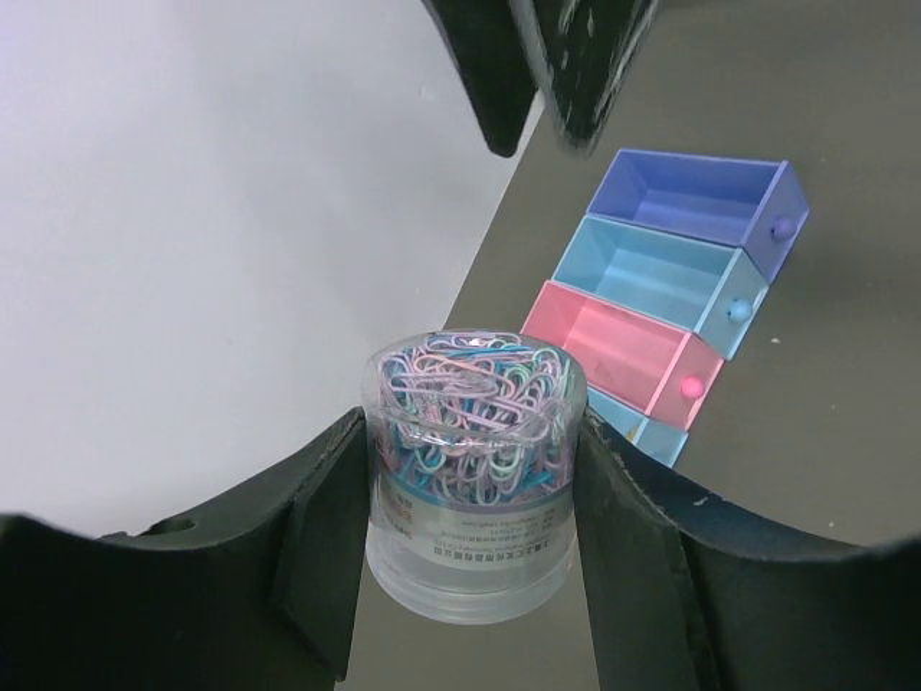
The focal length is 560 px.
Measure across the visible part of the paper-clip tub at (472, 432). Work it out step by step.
Real size ≈ 7.5 cm
Edge pixels: (474, 331), (474, 624)
Size in the image = 624 - 331 = 293 px
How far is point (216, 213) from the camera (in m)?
0.546
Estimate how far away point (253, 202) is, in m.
0.564
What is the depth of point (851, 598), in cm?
4.1
